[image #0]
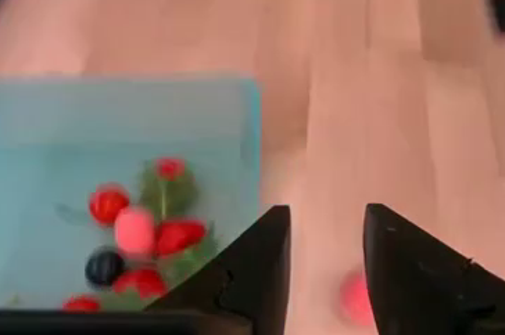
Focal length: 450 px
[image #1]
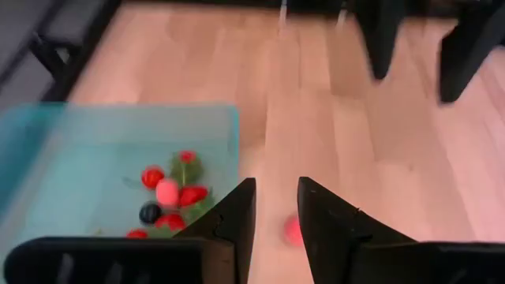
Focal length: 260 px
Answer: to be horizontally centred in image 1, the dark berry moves right.
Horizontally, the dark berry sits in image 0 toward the left.
